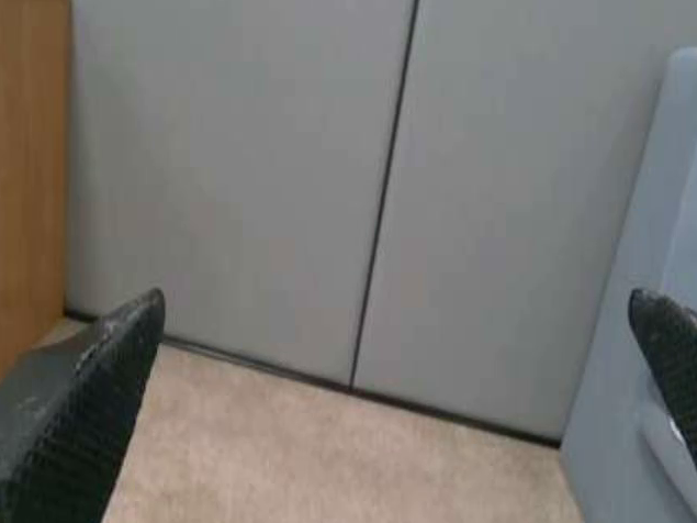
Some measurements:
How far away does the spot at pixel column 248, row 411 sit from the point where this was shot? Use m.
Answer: Measured from the camera, the spot at pixel column 248, row 411 is 0.895 metres away.
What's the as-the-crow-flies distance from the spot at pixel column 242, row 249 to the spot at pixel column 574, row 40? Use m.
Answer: The estimated distance from the spot at pixel column 574, row 40 to the spot at pixel column 242, row 249 is 0.610 metres.
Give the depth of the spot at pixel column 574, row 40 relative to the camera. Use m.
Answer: From the viewpoint of this photo, the spot at pixel column 574, row 40 is 0.817 metres away.
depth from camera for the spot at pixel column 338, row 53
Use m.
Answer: Along the camera's viewing axis, the spot at pixel column 338, row 53 is 0.863 metres out.
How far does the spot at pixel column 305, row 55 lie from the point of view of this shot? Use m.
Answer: The spot at pixel column 305, row 55 lies at roughly 0.869 metres from the camera.
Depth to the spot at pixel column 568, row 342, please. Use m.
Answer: The camera is separated from the spot at pixel column 568, row 342 by 0.952 metres.
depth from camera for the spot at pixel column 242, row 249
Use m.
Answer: The distance between the lens and the spot at pixel column 242, row 249 is 0.973 metres.
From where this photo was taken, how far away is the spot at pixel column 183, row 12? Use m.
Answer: Seen from the camera, the spot at pixel column 183, row 12 lies at a depth of 0.867 metres.
